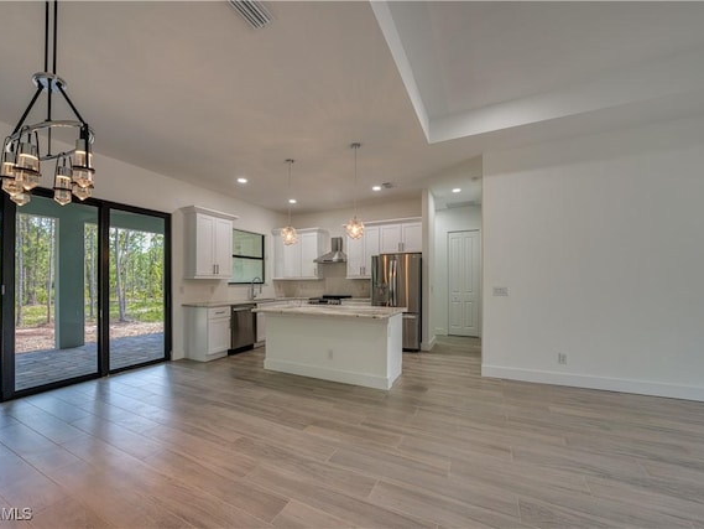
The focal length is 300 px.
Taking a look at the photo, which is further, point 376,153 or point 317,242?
point 317,242

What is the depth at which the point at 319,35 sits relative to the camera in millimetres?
2119

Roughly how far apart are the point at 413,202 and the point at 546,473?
17.0 feet

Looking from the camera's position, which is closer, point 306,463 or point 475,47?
point 306,463

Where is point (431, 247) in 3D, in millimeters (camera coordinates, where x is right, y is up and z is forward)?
(1503, 336, 5810)

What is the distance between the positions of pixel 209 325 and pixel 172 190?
2342mm

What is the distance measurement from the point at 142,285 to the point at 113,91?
291cm

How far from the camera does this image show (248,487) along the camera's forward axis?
1917 mm

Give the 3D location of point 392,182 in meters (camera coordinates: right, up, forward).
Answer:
(0.72, 1.46, 5.40)

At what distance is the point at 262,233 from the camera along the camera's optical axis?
23.2 feet

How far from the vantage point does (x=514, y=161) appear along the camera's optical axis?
4055 millimetres

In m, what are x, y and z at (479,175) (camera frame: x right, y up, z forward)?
(2.10, 1.48, 5.04)

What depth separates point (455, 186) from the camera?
5.67m

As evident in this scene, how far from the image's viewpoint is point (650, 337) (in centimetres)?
347

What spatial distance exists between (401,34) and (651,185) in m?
3.29

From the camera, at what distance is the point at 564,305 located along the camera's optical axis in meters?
3.79

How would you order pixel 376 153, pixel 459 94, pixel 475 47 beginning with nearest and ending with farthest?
pixel 475 47
pixel 459 94
pixel 376 153

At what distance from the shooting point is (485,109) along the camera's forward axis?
3561mm

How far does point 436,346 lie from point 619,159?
398 centimetres

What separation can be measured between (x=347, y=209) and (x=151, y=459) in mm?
5811

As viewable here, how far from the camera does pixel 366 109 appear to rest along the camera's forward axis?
3031 millimetres

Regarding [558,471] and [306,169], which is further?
[306,169]

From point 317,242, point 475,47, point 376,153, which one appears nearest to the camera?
point 475,47
